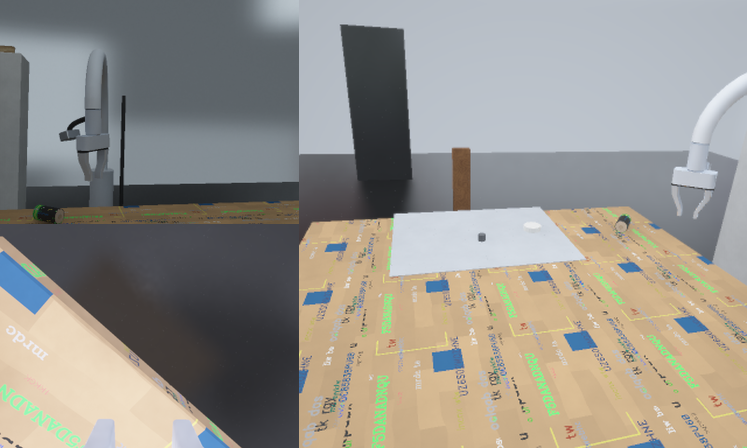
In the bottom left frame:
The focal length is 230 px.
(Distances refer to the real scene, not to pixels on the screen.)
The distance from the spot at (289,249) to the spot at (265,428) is 82.7 centimeters.
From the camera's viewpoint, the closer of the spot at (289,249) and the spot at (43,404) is the spot at (43,404).
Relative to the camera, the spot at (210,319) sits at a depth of 97.8 centimeters.
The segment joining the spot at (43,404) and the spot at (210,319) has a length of 87.2 centimeters.
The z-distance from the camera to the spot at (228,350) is 102.4 centimeters.
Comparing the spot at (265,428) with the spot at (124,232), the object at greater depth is the spot at (265,428).
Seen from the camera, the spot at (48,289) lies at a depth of 16.0 centimeters.
